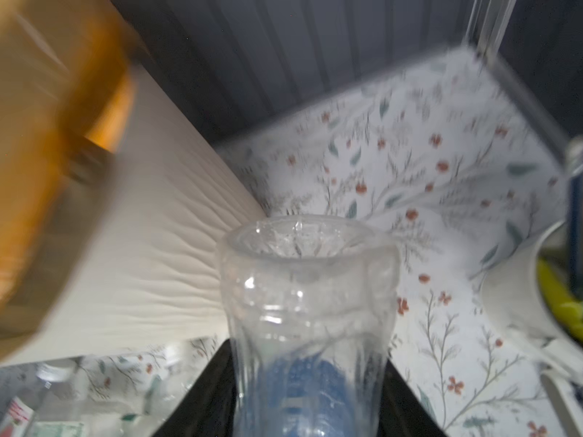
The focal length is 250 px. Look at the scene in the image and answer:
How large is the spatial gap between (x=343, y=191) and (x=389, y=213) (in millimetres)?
70

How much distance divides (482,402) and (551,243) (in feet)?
0.49

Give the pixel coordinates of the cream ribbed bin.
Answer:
(145, 246)

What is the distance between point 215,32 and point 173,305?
13.39 inches

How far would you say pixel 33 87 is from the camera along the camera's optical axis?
105 mm

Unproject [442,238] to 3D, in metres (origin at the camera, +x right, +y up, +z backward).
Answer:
(0.177, -0.022, -0.282)

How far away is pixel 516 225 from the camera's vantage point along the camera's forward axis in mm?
259

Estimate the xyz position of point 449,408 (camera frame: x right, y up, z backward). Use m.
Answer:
(0.150, -0.168, -0.230)

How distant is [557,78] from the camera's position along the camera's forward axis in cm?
29.4

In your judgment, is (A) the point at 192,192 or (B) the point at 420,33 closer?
(A) the point at 192,192

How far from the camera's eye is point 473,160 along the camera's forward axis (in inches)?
11.78

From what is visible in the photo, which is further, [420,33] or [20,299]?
[420,33]

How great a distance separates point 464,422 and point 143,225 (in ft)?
1.03

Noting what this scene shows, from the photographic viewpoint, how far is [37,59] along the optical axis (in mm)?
106

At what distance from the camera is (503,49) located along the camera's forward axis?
0.37 metres

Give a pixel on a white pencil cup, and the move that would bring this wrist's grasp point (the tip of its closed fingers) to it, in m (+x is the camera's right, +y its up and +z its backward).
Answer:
(513, 295), offset (0.162, -0.005, -0.081)

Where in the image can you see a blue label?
(307, 393)

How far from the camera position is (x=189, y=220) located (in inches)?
7.83

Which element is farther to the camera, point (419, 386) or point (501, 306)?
point (419, 386)

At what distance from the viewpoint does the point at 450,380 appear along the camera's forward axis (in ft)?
0.78
